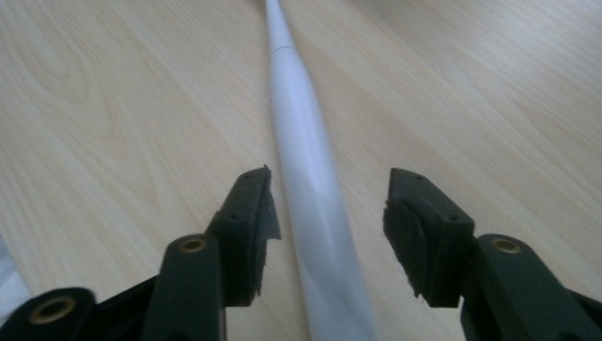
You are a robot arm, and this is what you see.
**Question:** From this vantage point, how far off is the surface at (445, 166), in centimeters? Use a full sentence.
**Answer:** The surface at (445, 166) lies at roughly 16.5 cm from the camera.

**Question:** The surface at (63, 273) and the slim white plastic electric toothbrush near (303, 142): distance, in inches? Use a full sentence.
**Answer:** The vector from the surface at (63, 273) to the slim white plastic electric toothbrush near (303, 142) has a length of 5.0 in.

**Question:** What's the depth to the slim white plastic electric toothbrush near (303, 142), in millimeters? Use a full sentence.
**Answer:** In this image, the depth of the slim white plastic electric toothbrush near (303, 142) is roughly 151 mm.

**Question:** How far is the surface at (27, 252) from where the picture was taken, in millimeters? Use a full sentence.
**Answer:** The camera is separated from the surface at (27, 252) by 144 mm.

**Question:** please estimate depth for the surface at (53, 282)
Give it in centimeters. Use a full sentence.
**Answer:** The surface at (53, 282) has a depth from the camera of 13.9 cm.

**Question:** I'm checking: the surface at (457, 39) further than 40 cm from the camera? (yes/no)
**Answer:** no

